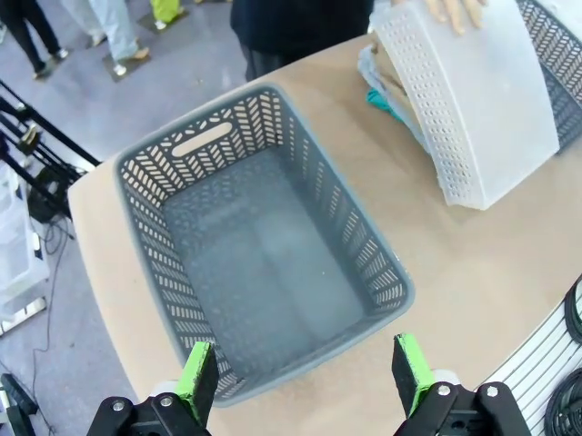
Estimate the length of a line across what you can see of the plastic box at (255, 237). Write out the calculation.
Actual size ≈ 22.2 cm
Endpoints: (154, 298), (344, 184)
Size in the image = √((344 - 154)² + (298 - 184)²) = 222 px
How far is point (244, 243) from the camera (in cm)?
43.7
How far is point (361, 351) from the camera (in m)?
0.385
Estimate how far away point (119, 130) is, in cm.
158.6
